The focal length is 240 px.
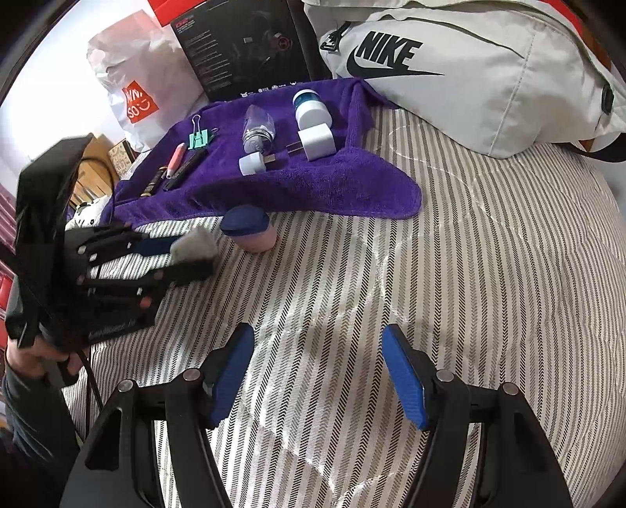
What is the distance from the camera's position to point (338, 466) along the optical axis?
99 millimetres

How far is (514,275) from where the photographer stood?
12.6 centimetres

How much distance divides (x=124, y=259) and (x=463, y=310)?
1.155 feet

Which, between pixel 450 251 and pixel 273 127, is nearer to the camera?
pixel 450 251

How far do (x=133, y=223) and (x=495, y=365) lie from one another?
0.396 meters

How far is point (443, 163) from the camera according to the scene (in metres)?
0.187

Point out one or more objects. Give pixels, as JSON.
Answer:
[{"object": "white shopping bag", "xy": [129, 86]}]

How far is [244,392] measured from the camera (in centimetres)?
13.1

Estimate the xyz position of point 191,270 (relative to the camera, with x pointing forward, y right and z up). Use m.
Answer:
(0.168, -0.098, -0.004)

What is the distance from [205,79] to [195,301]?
414mm

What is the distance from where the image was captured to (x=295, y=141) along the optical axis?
9.35 inches

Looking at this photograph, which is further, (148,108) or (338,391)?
(148,108)

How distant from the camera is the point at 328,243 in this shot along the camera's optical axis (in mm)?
172

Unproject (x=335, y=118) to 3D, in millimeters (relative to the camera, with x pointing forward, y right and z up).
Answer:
(245, 20, 172)

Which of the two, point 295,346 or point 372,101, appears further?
point 372,101

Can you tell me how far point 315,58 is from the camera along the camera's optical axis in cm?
28.2

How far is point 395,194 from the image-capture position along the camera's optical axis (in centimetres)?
15.7

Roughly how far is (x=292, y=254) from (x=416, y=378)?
12.3 centimetres
